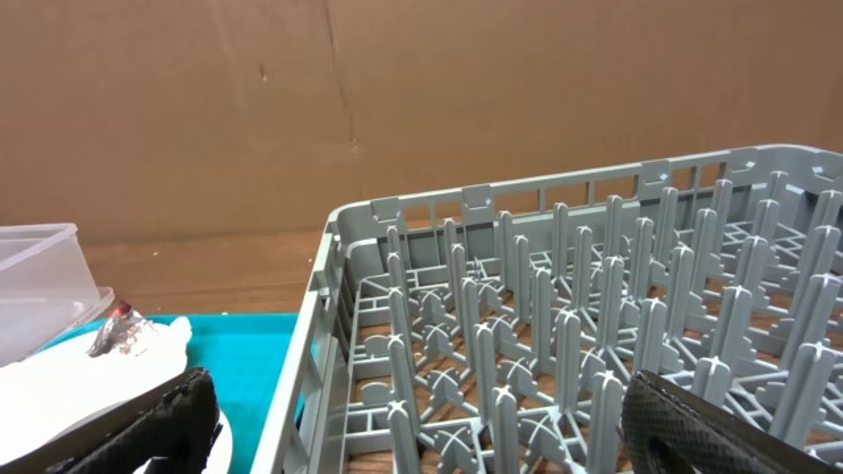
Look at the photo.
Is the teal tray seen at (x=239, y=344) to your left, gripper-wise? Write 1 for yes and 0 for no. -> 1
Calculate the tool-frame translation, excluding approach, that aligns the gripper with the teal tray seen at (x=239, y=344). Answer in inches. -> 6.9 in left and 7.8 in down
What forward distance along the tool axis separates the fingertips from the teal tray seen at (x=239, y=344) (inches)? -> 10.2 in
